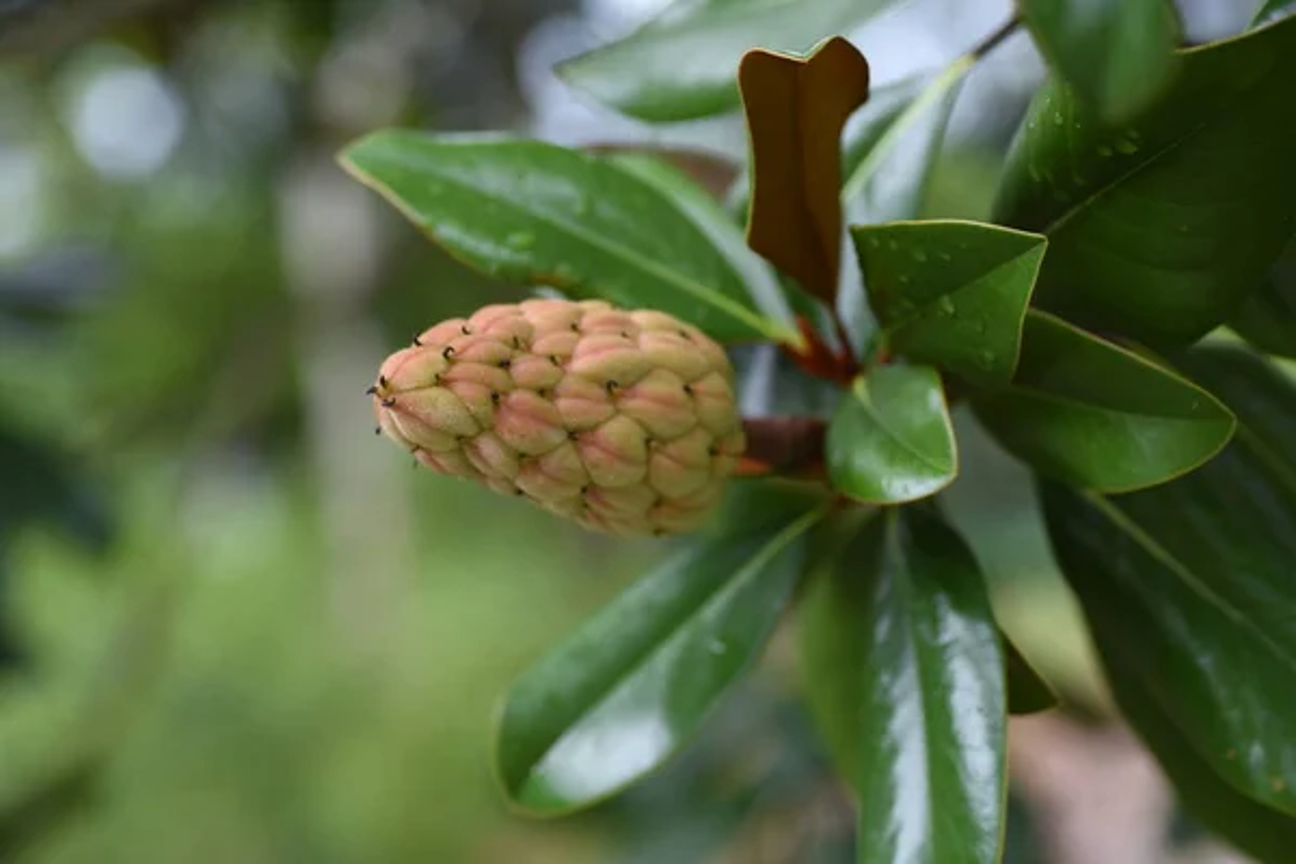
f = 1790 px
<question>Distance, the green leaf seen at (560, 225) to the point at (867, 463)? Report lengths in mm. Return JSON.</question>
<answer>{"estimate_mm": 107}</answer>
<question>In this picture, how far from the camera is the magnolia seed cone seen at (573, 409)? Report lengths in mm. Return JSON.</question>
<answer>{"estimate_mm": 391}</answer>
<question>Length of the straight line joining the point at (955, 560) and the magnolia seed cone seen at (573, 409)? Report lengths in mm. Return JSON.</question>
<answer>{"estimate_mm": 101}</answer>
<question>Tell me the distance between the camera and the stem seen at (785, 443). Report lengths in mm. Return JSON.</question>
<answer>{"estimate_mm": 438}</answer>
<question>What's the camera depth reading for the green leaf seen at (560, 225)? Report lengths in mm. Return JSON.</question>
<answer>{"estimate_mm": 453}</answer>
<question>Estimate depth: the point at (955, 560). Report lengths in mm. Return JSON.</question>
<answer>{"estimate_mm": 422}</answer>
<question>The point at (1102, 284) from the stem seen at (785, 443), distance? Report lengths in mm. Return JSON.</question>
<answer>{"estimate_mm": 88}</answer>
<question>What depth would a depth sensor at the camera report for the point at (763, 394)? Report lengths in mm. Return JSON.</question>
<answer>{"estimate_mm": 509}</answer>
